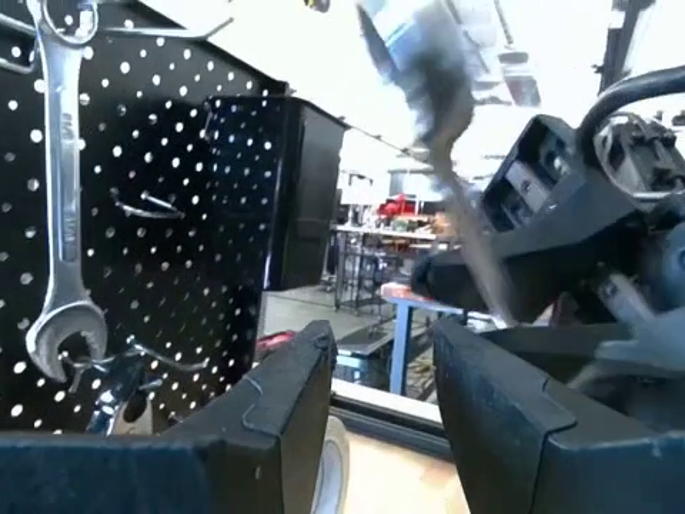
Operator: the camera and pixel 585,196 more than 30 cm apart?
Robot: No.
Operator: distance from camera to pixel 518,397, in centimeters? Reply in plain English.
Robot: The camera sees pixel 518,397 at a depth of 6.8 cm.
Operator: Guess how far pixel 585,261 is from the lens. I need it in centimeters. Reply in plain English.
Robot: Measured from the camera, pixel 585,261 is 15.7 cm away.
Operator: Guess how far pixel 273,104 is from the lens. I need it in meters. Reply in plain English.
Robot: Measured from the camera, pixel 273,104 is 0.315 m away.
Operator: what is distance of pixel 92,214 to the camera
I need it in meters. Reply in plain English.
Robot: Along the camera's viewing axis, pixel 92,214 is 0.284 m out.
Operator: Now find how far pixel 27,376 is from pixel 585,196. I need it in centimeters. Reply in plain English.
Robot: Pixel 585,196 and pixel 27,376 sit about 29.9 cm from each other.
